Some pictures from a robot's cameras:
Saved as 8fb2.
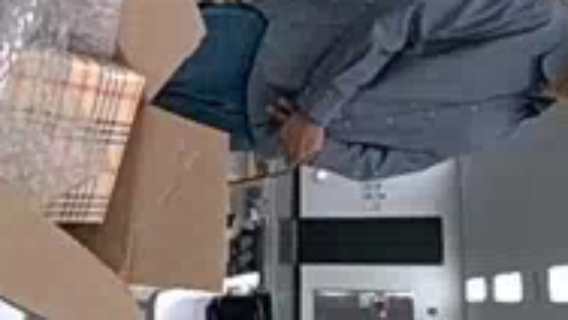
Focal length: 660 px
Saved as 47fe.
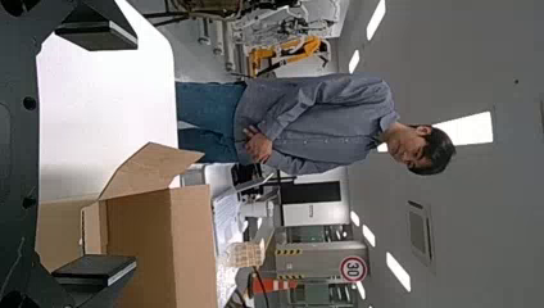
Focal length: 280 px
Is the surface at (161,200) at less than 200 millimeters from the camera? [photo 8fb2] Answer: nope
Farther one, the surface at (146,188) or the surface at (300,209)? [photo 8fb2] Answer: the surface at (300,209)
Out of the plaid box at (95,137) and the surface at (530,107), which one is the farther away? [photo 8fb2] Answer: the surface at (530,107)
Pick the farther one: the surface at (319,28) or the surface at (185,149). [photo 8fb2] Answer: the surface at (319,28)
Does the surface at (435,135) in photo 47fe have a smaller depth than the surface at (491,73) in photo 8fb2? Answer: yep
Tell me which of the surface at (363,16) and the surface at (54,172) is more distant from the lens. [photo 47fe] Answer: the surface at (363,16)
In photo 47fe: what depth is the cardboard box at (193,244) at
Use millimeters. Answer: about 406 millimeters
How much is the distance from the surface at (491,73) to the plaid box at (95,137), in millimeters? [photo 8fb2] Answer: about 1210 millimeters
